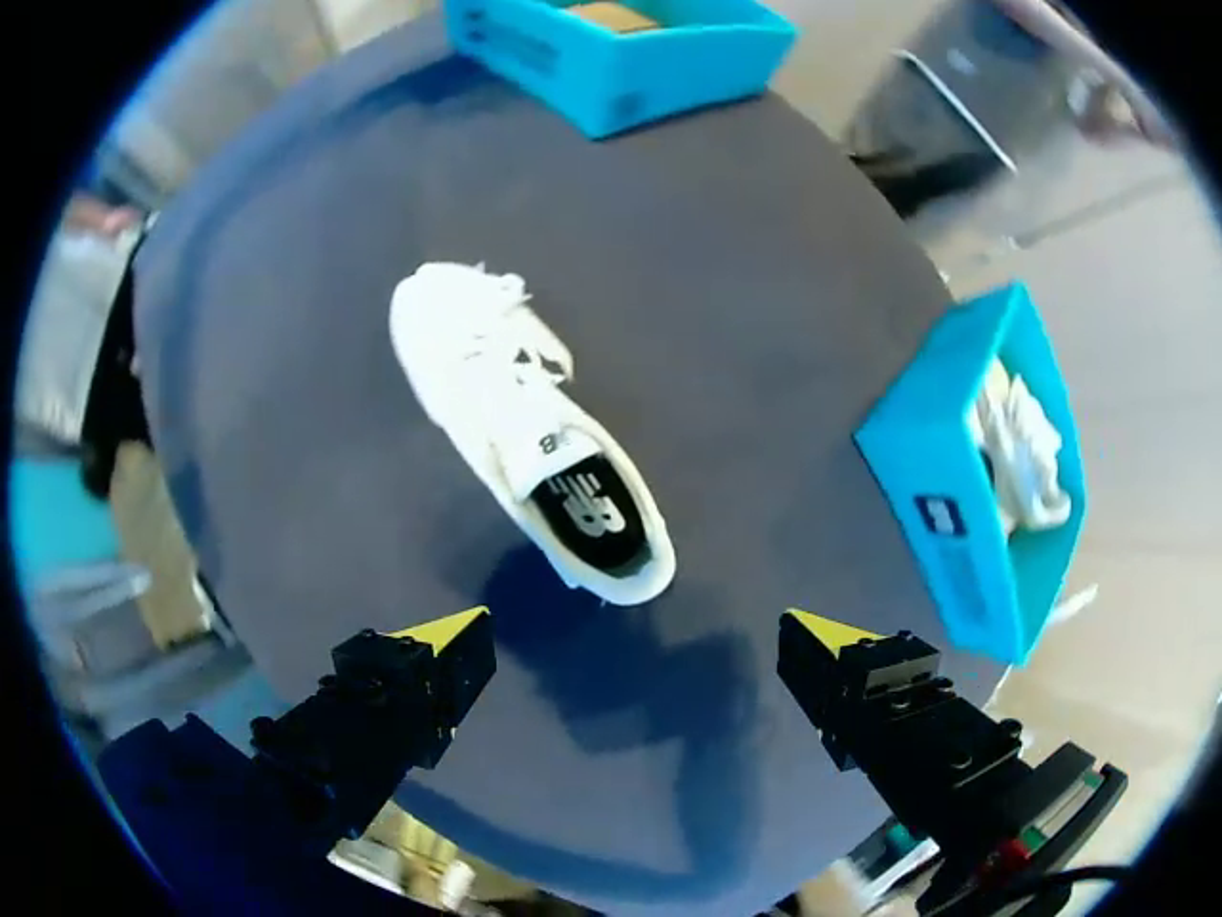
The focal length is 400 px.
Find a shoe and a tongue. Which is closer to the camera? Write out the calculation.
Shoe: pixel (485, 367), depth ≈ 22.6 cm
Tongue: pixel (548, 453), depth ≈ 20.5 cm
Compare the depths: 20.5 < 22.6
Closer: tongue
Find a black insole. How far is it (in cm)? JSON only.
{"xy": [587, 505], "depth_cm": 27.9}
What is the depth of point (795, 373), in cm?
35.5
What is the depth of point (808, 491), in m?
0.36
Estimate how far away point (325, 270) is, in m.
0.27
